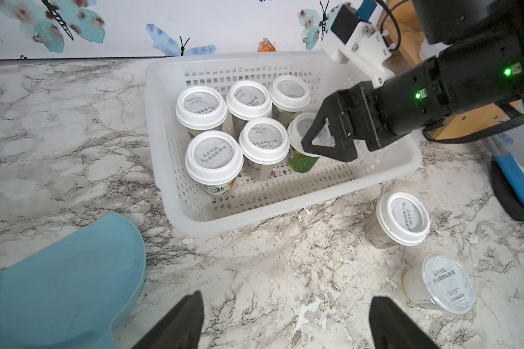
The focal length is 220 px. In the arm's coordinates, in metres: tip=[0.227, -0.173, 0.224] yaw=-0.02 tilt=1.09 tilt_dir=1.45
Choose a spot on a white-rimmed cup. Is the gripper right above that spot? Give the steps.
White-rimmed cup: pixel (402, 218)
Spot straight below the gripper: (249, 332)
Gap right in the picture ≈ 0.199 m
Gap up in the picture ≈ 0.125 m
Picture right, in the arm's axes = (cos(yaw), sin(yaw)) = (cos(-0.02), sin(-0.02)) = (1.000, -0.020)
Picture up, in the arm's axes = (-sin(yaw), cos(yaw)) = (0.020, 1.000)
Move = gap right × picture right + gap up × picture up = 0.199 × (1.000, -0.020) + 0.125 × (0.020, 1.000) = (0.202, 0.121) m
Goal = tip + move = (0.227, -0.173) + (0.202, 0.121) = (0.429, -0.052) m
Distance to move = √(0.202² + 0.121²) = 0.235 m
Lined up (within 0.02 m)? 0.235 ≥ 0.02, so no
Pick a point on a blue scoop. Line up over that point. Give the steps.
Blue scoop: pixel (60, 279)
Spot straight below the gripper: (249, 332)
Gap right in the picture ≈ -0.221 m
Gap up in the picture ≈ 0.045 m
Picture right, in the arm's axes = (cos(yaw), sin(yaw)) = (cos(-0.02), sin(-0.02)) = (1.000, -0.020)
Picture up, in the arm's axes = (-sin(yaw), cos(yaw)) = (0.020, 1.000)
Move = gap right × picture right + gap up × picture up = -0.221 × (1.000, -0.020) + 0.045 × (0.020, 1.000) = (-0.220, 0.049) m
Goal = tip + move = (0.227, -0.173) + (-0.220, 0.049) = (0.007, -0.124) m
Distance to move = √((-0.220)² + 0.049²) = 0.225 m
Lined up to begin with (within 0.02 m)? 0.225 ≥ 0.02, so no
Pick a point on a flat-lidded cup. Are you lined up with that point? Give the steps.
Flat-lidded cup: pixel (446, 283)
Spot straight below the gripper: (249, 332)
Gap right in the picture ≈ 0.245 m
Gap up in the picture ≈ 0.049 m
Picture right, in the arm's axes = (cos(yaw), sin(yaw)) = (cos(-0.02), sin(-0.02)) = (1.000, -0.020)
Picture up, in the arm's axes = (-sin(yaw), cos(yaw)) = (0.020, 1.000)
Move = gap right × picture right + gap up × picture up = 0.245 × (1.000, -0.020) + 0.049 × (0.020, 1.000) = (0.246, 0.044) m
Goal = tip + move = (0.227, -0.173) + (0.246, 0.044) = (0.473, -0.129) m
Distance to move = √(0.246² + 0.044²) = 0.250 m
Lined up (within 0.02 m)? 0.250 ≥ 0.02, so no
